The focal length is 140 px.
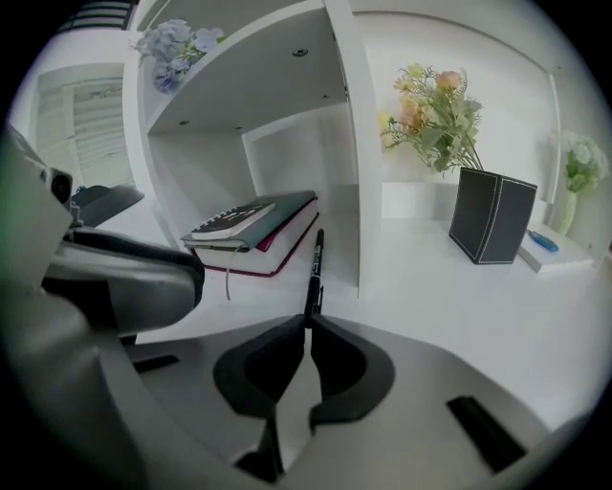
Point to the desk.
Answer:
[449,306]

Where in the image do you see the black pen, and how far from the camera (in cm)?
(315, 273), 14.9 cm

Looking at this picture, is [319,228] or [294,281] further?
[319,228]

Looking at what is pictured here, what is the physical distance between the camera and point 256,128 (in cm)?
27.3

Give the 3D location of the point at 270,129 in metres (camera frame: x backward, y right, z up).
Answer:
(-0.281, -0.091, 0.269)

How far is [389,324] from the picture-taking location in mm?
106

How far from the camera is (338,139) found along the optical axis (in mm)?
258

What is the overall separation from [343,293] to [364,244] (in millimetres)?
62

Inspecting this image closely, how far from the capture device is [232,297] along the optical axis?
15.6 centimetres

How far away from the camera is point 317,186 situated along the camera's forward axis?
321mm

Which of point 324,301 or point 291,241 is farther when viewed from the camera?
point 291,241

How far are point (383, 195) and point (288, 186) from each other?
0.732 feet

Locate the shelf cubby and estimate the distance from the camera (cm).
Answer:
[287, 144], 29.1 cm

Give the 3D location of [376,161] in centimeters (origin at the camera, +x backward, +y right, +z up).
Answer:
(-7.6, 4.1, 5.0)

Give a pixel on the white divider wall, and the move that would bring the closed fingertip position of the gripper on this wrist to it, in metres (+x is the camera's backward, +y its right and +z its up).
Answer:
(348,144), offset (-0.150, 0.088, 0.258)

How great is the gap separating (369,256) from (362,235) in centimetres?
1.9

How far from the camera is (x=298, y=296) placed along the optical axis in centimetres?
14.6

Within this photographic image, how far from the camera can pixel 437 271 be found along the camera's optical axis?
143 mm

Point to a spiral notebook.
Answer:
(229, 219)

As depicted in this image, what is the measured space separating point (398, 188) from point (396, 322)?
0.872ft

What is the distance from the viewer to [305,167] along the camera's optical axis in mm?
308
